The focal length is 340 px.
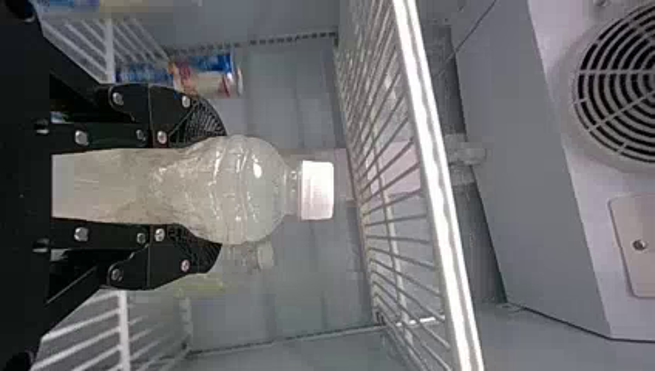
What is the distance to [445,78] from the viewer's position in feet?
1.855

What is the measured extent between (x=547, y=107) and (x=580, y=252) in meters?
0.160

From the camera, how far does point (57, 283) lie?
10.3 centimetres

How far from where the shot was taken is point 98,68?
0.354 meters

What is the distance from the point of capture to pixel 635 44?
32.1cm

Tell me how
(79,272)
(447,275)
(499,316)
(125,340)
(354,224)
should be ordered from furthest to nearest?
1. (354,224)
2. (499,316)
3. (125,340)
4. (447,275)
5. (79,272)

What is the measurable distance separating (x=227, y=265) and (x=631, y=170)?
423 millimetres

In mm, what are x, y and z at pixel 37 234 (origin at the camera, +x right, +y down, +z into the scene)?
(-79, 13, 89)

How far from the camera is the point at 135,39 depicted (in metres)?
0.454

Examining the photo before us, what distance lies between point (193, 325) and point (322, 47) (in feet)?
1.607

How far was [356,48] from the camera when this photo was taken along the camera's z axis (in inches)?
15.72

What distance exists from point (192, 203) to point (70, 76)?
0.204 ft

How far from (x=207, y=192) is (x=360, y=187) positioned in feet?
1.266

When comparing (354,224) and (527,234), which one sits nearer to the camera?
(527,234)

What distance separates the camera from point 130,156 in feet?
0.455

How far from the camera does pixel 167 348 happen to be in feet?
1.467

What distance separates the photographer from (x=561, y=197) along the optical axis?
0.367 metres

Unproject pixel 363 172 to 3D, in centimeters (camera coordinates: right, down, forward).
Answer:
(4.6, -1.7, 50.1)

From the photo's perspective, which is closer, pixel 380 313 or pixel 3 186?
pixel 3 186

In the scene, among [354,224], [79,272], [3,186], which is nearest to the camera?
[3,186]

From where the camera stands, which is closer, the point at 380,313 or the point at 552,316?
the point at 552,316

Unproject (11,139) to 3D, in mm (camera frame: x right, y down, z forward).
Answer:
(-79, -11, 82)

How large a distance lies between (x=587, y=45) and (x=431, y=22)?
272 millimetres
